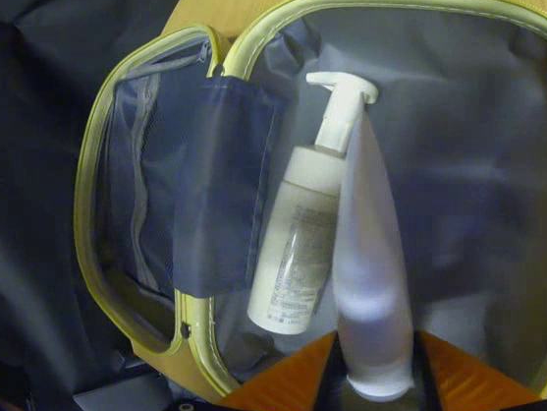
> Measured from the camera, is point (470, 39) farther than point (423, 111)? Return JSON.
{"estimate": false}
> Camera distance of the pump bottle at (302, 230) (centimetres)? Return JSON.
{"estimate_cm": 17.1}
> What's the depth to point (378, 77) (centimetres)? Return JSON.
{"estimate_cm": 18.3}
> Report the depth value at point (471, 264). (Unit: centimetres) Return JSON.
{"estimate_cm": 14.9}
